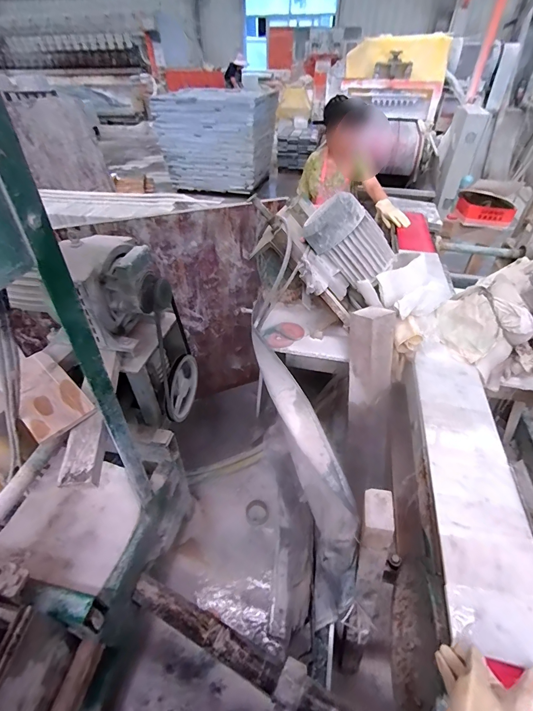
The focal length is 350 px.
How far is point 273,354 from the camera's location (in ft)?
3.327

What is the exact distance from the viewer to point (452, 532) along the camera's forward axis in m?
0.575

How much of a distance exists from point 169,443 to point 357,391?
1.867ft

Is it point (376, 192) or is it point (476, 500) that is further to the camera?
point (376, 192)

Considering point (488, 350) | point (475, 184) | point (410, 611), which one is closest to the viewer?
point (410, 611)

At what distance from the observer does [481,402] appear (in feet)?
2.610

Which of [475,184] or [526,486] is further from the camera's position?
[475,184]

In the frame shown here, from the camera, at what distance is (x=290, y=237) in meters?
0.896

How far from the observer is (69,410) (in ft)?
2.453

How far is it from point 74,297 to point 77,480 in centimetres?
36.3

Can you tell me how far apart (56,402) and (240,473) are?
882 millimetres

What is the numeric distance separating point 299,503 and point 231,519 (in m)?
0.270

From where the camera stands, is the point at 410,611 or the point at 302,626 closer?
the point at 410,611

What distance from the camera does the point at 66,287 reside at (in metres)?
0.541

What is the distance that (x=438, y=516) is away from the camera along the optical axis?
595mm

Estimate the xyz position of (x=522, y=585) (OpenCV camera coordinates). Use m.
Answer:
(0.382, 0.342, 0.520)

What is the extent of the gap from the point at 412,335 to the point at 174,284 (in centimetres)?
82.3

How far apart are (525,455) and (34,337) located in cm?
193.0

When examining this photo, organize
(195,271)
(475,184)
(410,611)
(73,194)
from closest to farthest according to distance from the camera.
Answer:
1. (410,611)
2. (195,271)
3. (73,194)
4. (475,184)

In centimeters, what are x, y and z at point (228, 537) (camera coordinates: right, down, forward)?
(-14.2, 67.6, 129.6)

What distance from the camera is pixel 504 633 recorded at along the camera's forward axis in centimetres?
47.2

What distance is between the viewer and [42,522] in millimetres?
919

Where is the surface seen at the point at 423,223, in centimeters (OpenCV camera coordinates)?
(74.2, -62.3, 164.5)
